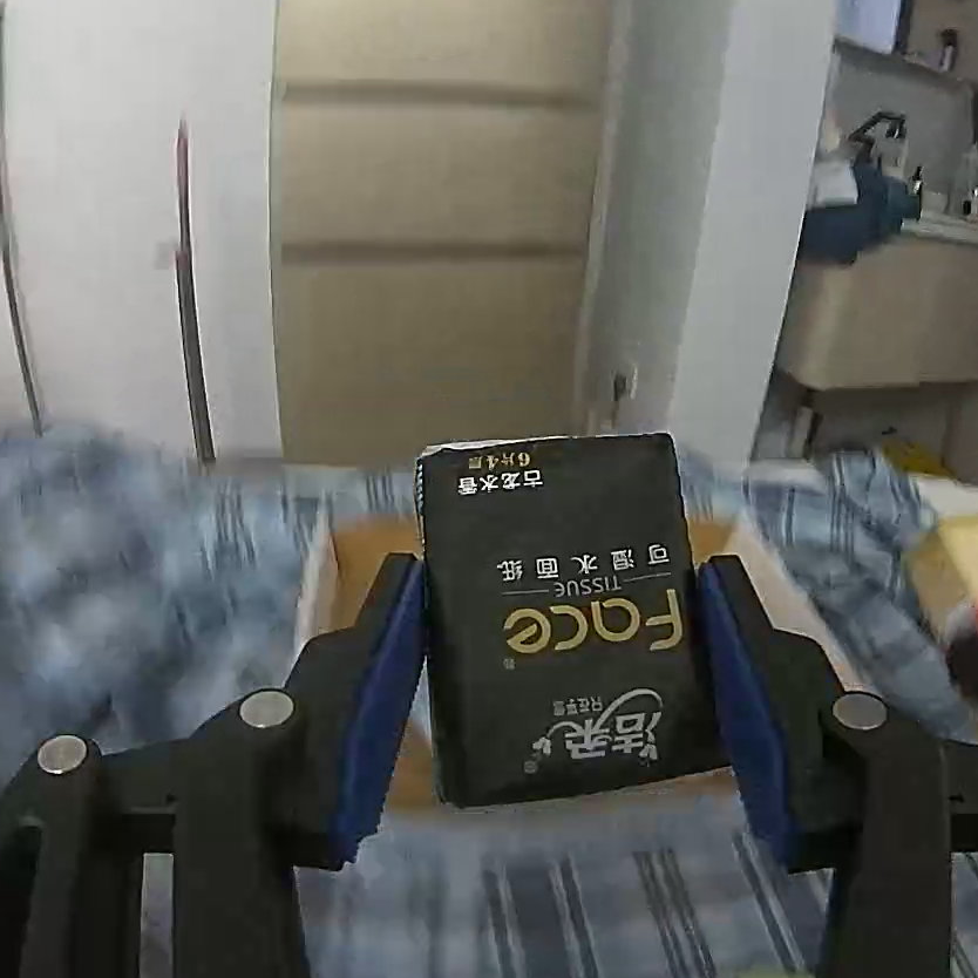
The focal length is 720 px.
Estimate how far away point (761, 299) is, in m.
1.454
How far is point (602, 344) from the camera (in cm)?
181.8
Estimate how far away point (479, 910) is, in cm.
21.4
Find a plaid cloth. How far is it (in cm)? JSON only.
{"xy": [116, 591], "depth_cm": 31.1}
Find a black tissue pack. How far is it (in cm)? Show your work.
Location: (565, 660)
Opposite edges: (429, 629), (692, 602)
Apparent size = √((692 − 429)² + (629 − 602)²) = 264 px
Actual size ≈ 4.2 cm
Distance = focal length × actual size ÷ apparent size = 720 × 4.2 ÷ 264 = 11.5 cm
